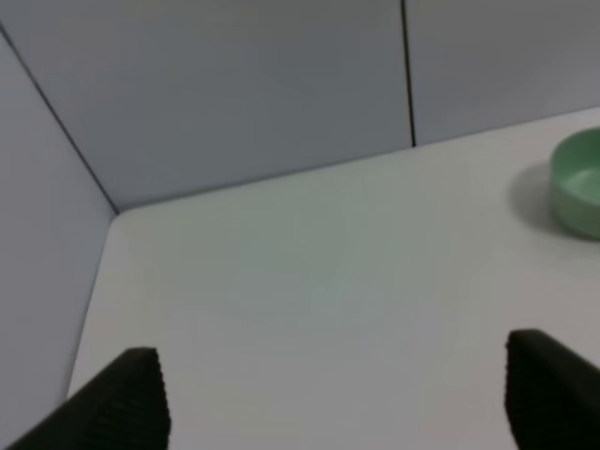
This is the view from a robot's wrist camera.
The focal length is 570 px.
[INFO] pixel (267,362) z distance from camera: 475 mm
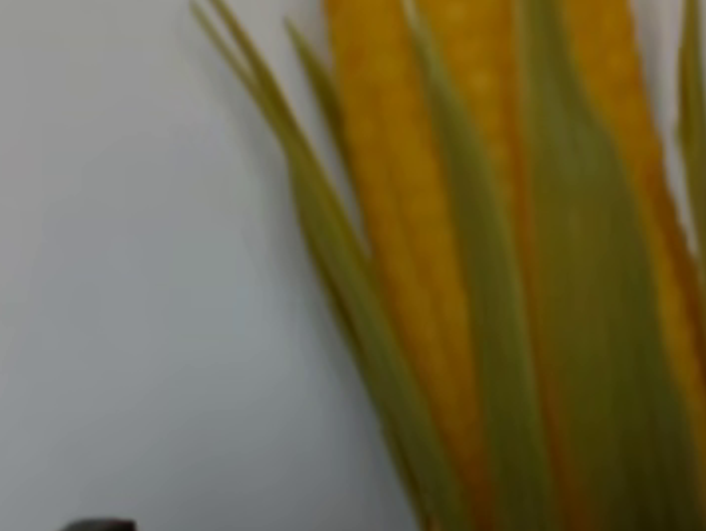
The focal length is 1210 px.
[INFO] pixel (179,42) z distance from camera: 179 mm
